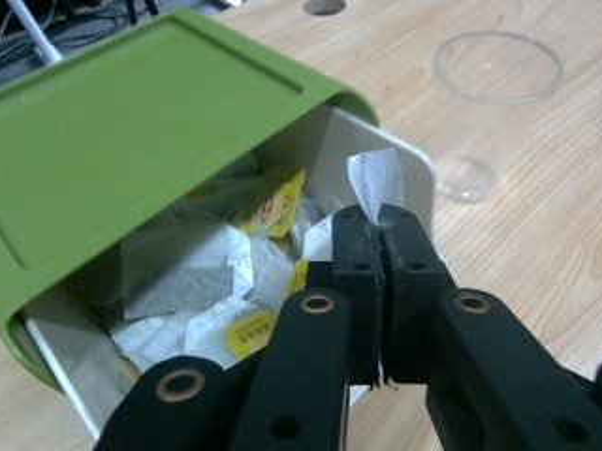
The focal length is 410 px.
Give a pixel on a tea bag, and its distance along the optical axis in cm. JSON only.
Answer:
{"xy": [373, 179], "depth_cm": 12.2}

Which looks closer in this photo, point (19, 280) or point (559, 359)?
point (19, 280)

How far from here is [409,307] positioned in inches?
3.18

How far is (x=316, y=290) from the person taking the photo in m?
0.079

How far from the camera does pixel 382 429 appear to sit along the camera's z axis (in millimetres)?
206

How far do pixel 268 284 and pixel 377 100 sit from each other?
23.9 centimetres

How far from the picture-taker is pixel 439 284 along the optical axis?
0.260ft

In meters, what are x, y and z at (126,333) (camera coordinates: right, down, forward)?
(-0.073, 0.046, 0.179)

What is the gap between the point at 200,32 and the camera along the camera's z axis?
0.207 meters

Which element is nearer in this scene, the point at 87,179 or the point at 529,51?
the point at 87,179

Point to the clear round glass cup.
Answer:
(495, 66)

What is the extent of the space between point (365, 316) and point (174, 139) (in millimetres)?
113

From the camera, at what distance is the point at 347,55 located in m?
0.410

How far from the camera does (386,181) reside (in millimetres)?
129

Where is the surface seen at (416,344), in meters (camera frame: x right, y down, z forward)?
(0.024, 0.025, 0.083)

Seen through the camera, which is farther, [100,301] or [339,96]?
[100,301]

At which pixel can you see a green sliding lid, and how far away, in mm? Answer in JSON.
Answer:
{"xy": [113, 141], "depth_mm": 167}

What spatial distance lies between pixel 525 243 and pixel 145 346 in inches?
9.07

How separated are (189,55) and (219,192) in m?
0.070

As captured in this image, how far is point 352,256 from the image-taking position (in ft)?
0.288
